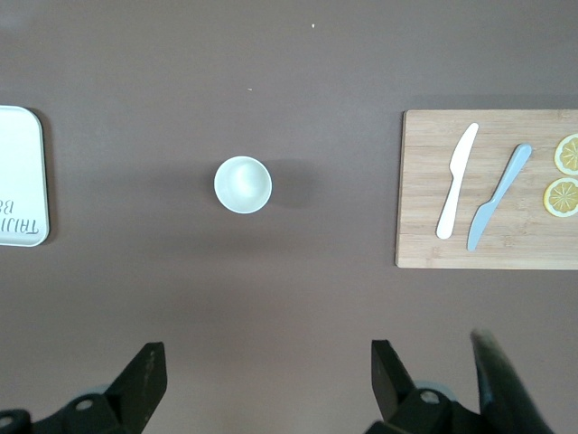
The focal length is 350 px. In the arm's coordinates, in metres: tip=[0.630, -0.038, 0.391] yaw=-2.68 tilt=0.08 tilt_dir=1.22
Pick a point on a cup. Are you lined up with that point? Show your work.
Cup: pixel (244, 185)
Going straight down, the gripper lands at: (296, 213)
Offset right in the image: about -0.081 m
Offset up in the image: about 0.045 m
Image right, in the arm's axes = (cos(yaw), sin(yaw)) = (cos(-2.68), sin(-2.68)) = (-0.895, -0.445)
Image up, in the arm's axes = (-sin(yaw), cos(yaw)) = (0.445, -0.895)
Move = offset right * image right + offset up * image up = -0.081 * (-0.895, -0.445) + 0.045 * (0.445, -0.895) = (0.093, -0.004) m
Target = tip + move = (0.630, -0.038) + (0.093, -0.004) = (0.723, -0.042) m
Distance to move = sqrt(0.093^2 + (-0.004)^2) = 0.093 m
Lined up (within 0.02 m)? 0.093 >= 0.02, so no
